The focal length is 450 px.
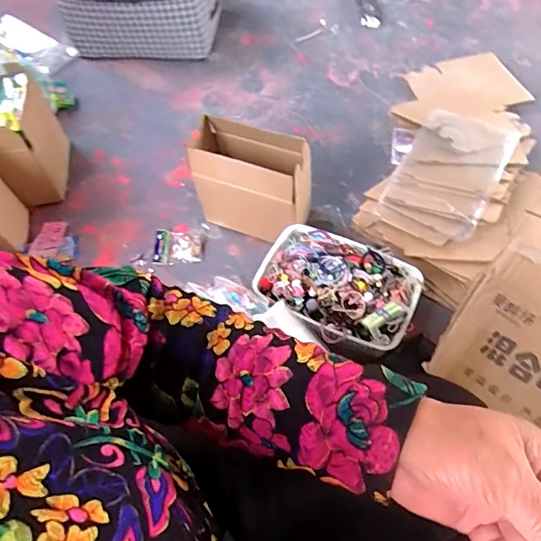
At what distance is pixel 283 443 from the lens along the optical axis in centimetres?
27.2

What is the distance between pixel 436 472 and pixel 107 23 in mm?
1555

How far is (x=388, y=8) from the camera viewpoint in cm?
149.1

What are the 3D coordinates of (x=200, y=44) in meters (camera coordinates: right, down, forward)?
(-0.208, -0.672, 1.377)

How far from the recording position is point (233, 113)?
1327 mm

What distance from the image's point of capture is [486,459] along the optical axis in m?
0.212

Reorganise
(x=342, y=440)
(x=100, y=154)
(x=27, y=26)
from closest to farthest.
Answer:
(x=342, y=440), (x=100, y=154), (x=27, y=26)

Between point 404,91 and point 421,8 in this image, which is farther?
point 421,8

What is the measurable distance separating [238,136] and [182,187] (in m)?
0.237

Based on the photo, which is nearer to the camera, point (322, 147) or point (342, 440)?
point (342, 440)

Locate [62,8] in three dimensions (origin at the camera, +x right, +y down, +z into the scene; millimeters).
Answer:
(-705, -890, 1602)

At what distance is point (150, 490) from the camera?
241 mm

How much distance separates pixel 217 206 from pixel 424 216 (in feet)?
1.464

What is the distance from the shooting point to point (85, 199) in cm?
116.8

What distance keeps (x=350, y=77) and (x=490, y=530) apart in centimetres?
133.4

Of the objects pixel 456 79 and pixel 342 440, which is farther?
pixel 456 79

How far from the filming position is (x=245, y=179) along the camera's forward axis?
0.936m

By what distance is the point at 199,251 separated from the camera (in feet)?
3.393

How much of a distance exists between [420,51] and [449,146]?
509mm

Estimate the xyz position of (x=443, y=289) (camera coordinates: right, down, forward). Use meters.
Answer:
(0.363, 0.041, 0.922)

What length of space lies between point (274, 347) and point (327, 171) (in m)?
0.906

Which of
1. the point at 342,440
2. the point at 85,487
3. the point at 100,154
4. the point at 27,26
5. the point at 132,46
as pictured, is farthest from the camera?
the point at 27,26

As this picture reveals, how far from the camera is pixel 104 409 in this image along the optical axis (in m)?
0.271
